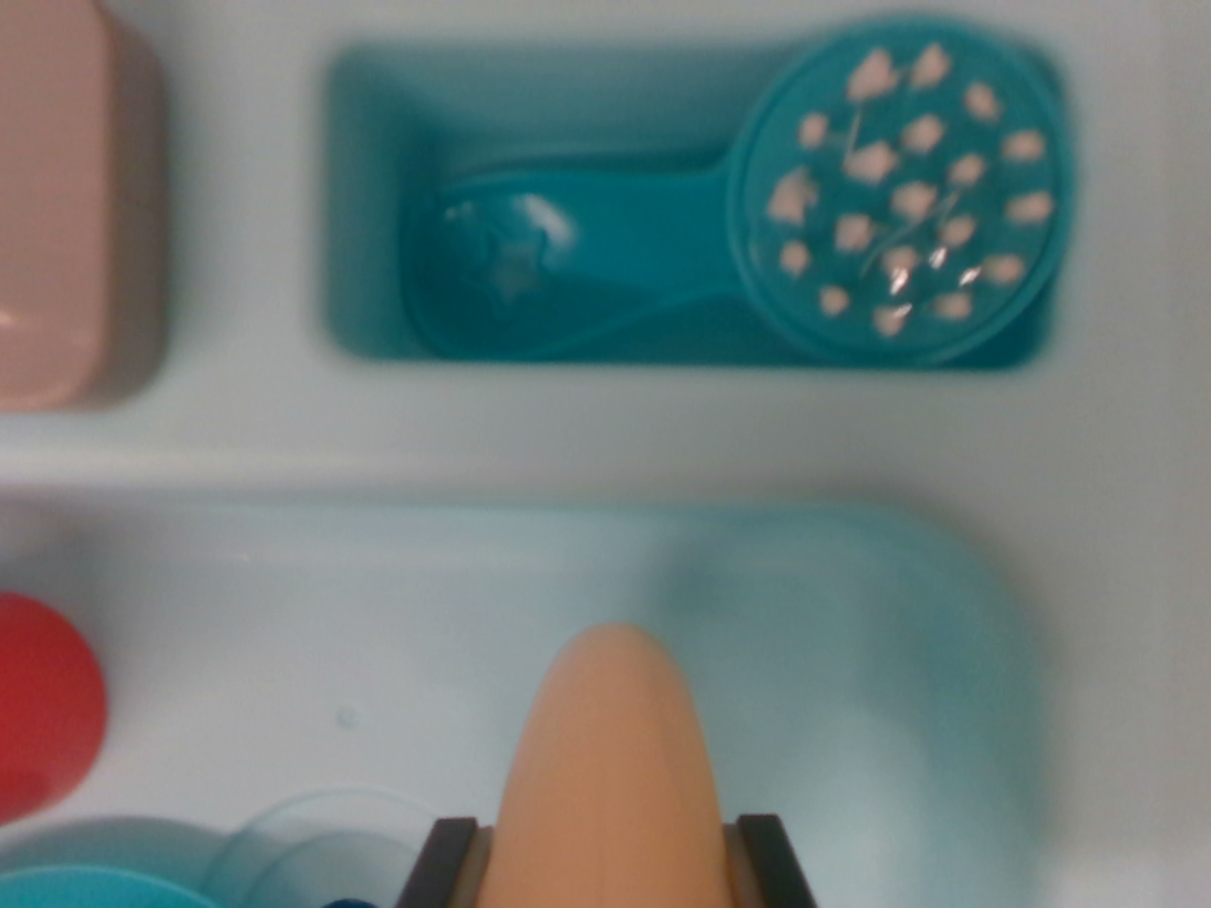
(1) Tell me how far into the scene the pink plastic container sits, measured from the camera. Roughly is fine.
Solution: approx. 129 millimeters
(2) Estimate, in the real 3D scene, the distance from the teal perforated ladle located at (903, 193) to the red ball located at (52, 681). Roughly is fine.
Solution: approx. 155 millimeters
